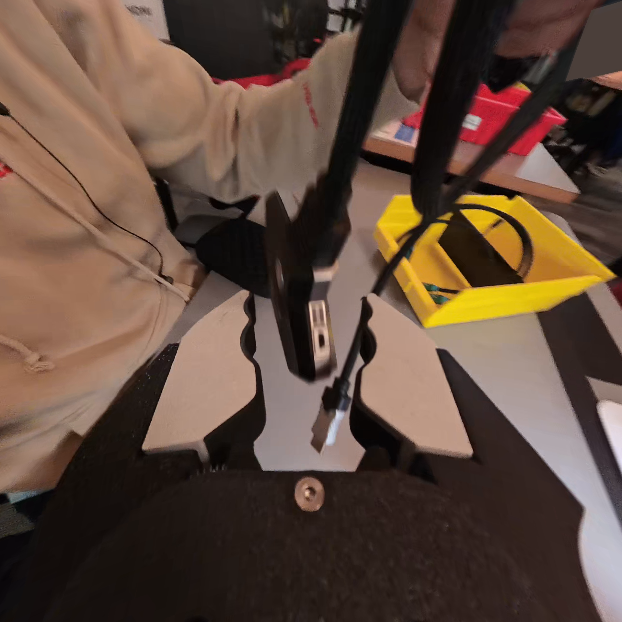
I'd like the distance from the camera to the switch near x=296, y=323. Give it in cm. Round it. Digits only.
Answer: 12
Estimate depth: the yellow bin near x=504, y=299. Give it in cm. Round it. Digits only.
Answer: 38
Tell me how far into the scene the grey table near x=488, y=363 sits, measured from the camera. Give it in cm. Round it. Digits only.
Answer: 39
What is the distance between the camera and pixel x=541, y=425, in cm? Round it. Digits only.
Answer: 34
I want to know how far the small metal plug near x=328, y=420 is from the camera. Give it in cm. Round it. Digits only.
Answer: 15
Depth of pixel x=187, y=91 minus depth of pixel x=290, y=289, in cm? Round it. Digits only.
Answer: 18
